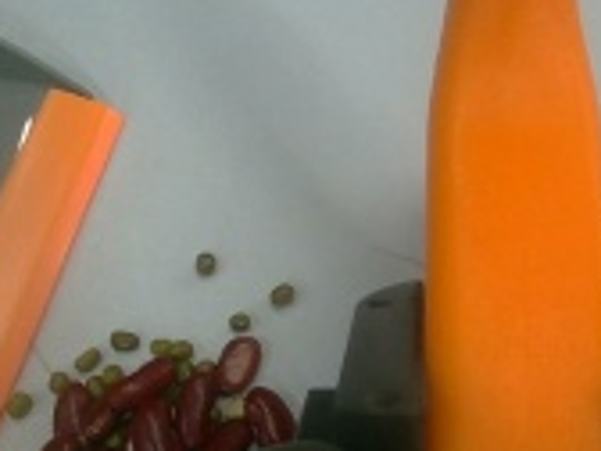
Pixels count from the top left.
The distance from the camera to the point at <212, 195> is 7 inches.
The distance from the camera to the point at <69, 406> is 6 inches.
The distance from the camera to the point at <313, 238> is 7 inches.
The distance from the camera to the point at <316, 12> is 8 inches.
The distance from the camera to the point at <141, 94> is 8 inches.
The distance from the camera to the point at <291, 259> is 7 inches.
A straight line from the point at <69, 406> to the point at <141, 94> would be 3 inches long.
The real-world distance between the point at <212, 195> and the point at <302, 248> is approximately 1 inch.
